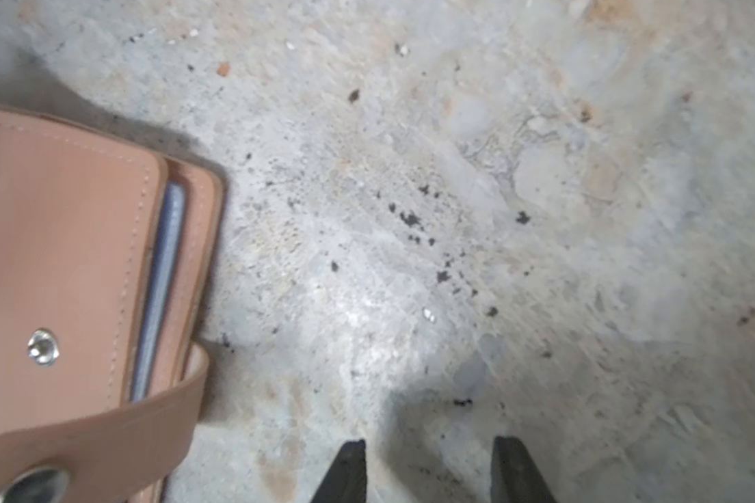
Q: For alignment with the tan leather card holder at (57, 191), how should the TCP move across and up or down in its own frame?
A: 0.089 meters to the left / 0.041 meters up
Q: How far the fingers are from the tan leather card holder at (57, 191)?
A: 0.104 meters
